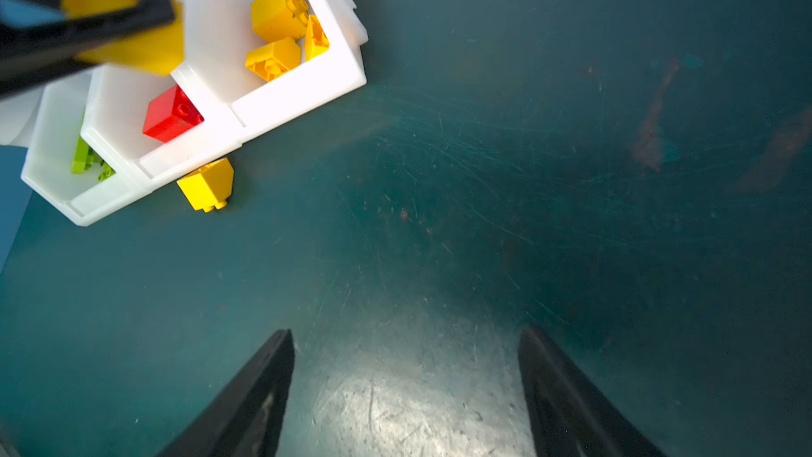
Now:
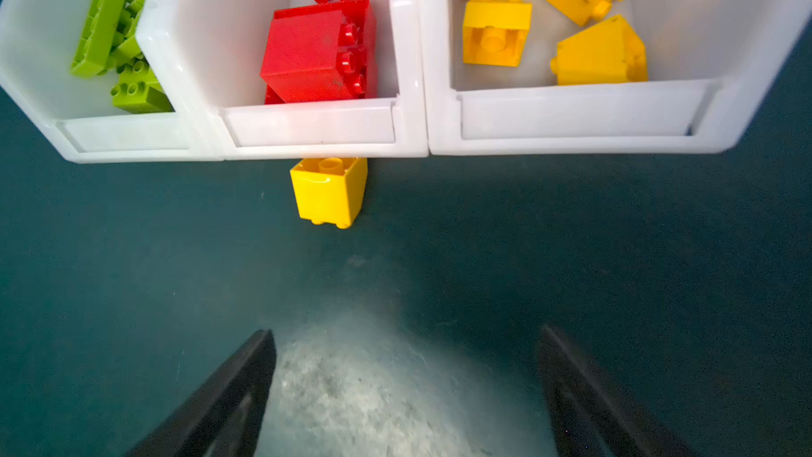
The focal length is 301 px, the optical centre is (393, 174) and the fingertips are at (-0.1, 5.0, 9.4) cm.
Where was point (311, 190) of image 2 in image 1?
[190, 188]
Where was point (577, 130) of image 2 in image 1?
[294, 101]
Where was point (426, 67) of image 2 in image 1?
[206, 98]
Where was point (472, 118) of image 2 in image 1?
[244, 114]
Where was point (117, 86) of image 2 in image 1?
[101, 173]
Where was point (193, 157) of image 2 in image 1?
[136, 195]
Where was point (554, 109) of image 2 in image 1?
[274, 94]
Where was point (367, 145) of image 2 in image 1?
[210, 151]
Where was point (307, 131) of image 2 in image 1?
[178, 155]
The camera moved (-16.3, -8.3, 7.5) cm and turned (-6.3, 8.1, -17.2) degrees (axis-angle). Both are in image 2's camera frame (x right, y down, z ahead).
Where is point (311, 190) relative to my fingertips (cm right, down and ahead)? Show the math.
Same point in image 1: (190, 188)
Lens distortion: small
With the camera's turn undone = (190, 188) rotated by (6.3, -8.1, 17.2) degrees = (129, 79)
Disparity in x = 129 - 311 = -182 px
Pixels from centre = 129 - 393 = -264 px
Depth = (focal length * move right - pixels from centre * move ahead) / disparity = (301 * (-16.3) - (-264) * 7.5) / (-182) = (-4906.3 - (-1980)) / (-182) = -2926.3 / (-182) = 16.1 cm
Right of the camera = (x - centre x) * depth / focal length = (311 - 393) * 16.1 / 301 = -4.4 cm
Down from the camera = (y - centre y) * depth / focal length = (190 - 174) * 16.1 / 301 = 0.9 cm
From the fingertips = (right, down, depth) - fingertips = (-4.4, 0.9, 16.1) - (-0.1, 5.0, 9.4) = (-4.3, -4.1, 6.7) cm
Would the fingertips close on that exact spot? no
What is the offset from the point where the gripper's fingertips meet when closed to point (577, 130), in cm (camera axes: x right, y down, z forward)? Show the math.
Same point in image 1: (294, 101)
Lens distortion: small
With the camera's turn undone = (294, 101) rotated by (6.3, -8.1, 17.2) degrees = (274, 24)
Disparity in x = 274 - 577 = -303 px
Pixels from centre = 274 - 393 = -119 px
Depth = (focal length * move right - pixels from centre * move ahead) / disparity = (301 * (-16.3) - (-119) * 7.5) / (-303) = (-4906.3 - (-892.5)) / (-303) = -4013.8 / (-303) = 13.2 cm
Right of the camera = (x - centre x) * depth / focal length = (577 - 393) * 13.2 / 301 = 8.1 cm
Down from the camera = (y - centre y) * depth / focal length = (130 - 174) * 13.2 / 301 = -1.9 cm
From the fingertips = (right, down, depth) - fingertips = (8.1, -1.9, 13.2) - (-0.1, 5.0, 9.4) = (8.2, -6.9, 3.8) cm
Would the fingertips close on that exact spot? no
